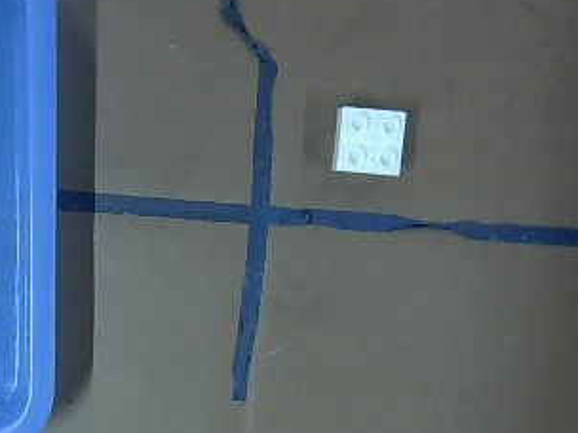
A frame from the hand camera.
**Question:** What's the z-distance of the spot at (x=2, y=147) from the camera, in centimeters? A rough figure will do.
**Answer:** 45cm

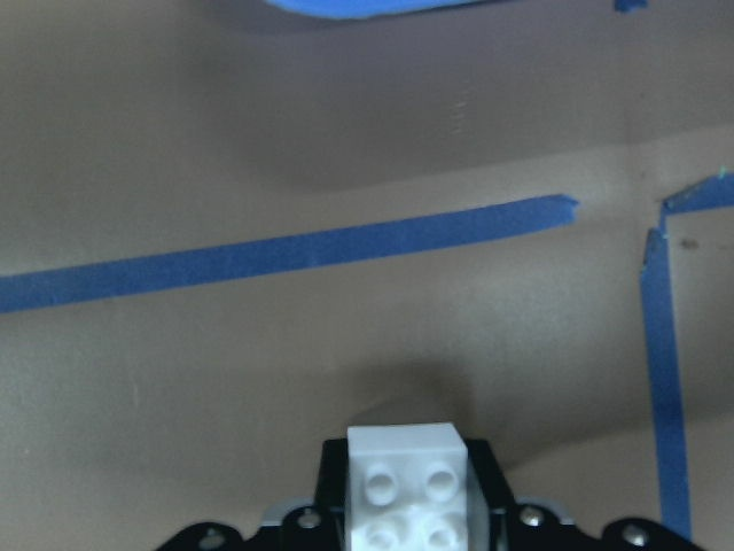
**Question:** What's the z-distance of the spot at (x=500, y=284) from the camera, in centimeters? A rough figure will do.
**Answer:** 16cm

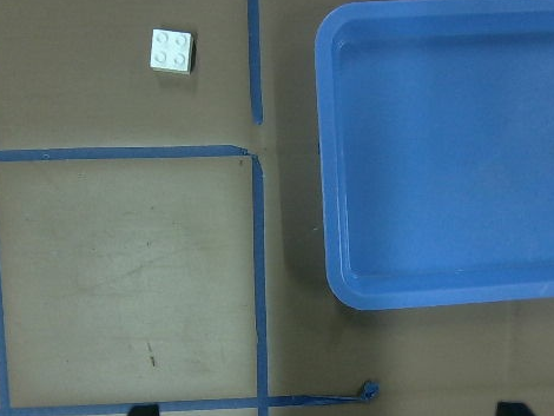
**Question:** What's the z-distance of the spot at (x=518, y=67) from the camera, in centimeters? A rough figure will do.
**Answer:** 50cm

